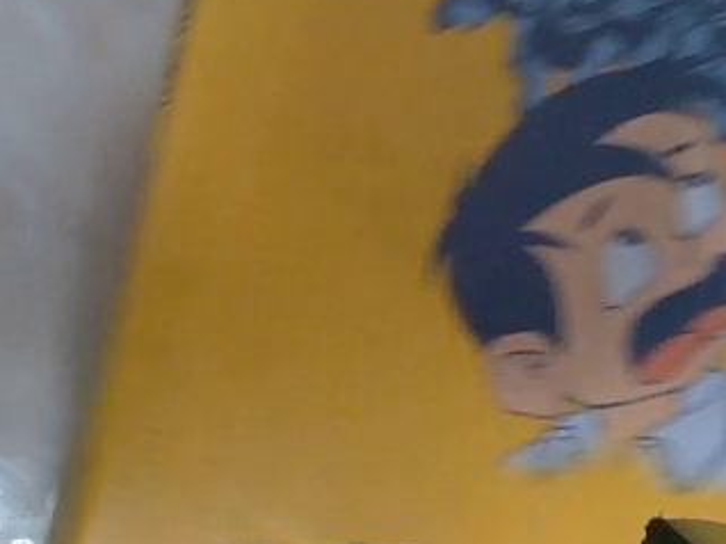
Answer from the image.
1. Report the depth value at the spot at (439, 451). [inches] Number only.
4.7
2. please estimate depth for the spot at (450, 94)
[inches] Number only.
4.2
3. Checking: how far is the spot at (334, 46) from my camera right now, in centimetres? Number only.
10.2
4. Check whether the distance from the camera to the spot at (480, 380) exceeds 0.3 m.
nope
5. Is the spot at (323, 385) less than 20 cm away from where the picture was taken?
yep
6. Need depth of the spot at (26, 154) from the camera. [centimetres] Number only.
9.7
